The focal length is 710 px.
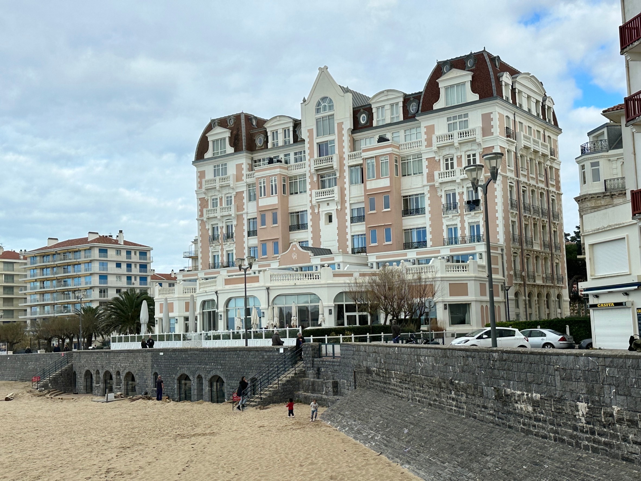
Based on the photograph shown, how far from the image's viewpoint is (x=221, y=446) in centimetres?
2420

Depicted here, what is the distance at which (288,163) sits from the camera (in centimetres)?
6475

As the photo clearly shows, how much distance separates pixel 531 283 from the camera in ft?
181

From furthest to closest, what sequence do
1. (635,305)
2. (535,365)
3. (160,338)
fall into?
1. (160,338)
2. (635,305)
3. (535,365)

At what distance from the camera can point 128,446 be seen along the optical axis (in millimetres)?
26312

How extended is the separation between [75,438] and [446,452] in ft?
60.4

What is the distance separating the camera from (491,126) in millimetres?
52719

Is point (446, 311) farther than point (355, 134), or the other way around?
point (355, 134)

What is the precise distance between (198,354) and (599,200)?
2881 centimetres

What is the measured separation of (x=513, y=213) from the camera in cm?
5400

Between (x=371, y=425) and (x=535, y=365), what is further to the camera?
(x=371, y=425)

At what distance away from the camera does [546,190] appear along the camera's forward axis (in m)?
59.6

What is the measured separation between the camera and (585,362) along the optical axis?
41.2ft

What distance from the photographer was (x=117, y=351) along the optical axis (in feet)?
154

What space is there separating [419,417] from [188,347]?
23937mm

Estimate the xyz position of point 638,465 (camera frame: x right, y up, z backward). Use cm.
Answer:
(500, -353, -1112)

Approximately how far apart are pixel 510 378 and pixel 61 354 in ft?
158

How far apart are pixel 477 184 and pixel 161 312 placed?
49533 millimetres

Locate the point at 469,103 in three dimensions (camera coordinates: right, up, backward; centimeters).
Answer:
(1130, 1037, -5362)

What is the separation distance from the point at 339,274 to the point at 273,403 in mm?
17898

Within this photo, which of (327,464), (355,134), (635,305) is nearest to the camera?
(327,464)

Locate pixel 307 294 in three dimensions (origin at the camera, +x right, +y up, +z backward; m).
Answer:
(-0.91, -3.68, -48.25)

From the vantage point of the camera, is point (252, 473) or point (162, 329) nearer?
point (252, 473)
